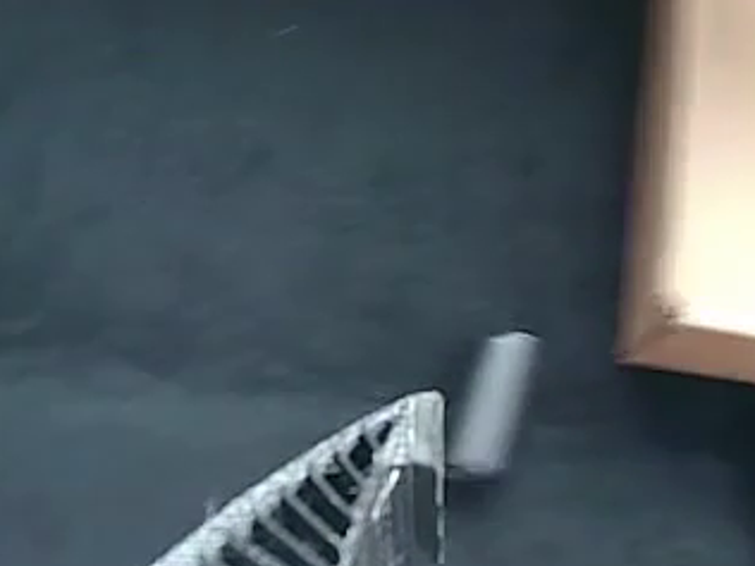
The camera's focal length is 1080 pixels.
Prompt: how long the loose sleeve is? A rough figure will do.
Response: 39mm

Prompt: What does the loose sleeve measure across? A rough figure will do.
Response: 15mm

Prompt: From this vantage point, how far off is the loose sleeve? A rough figure will do.
Response: 270mm

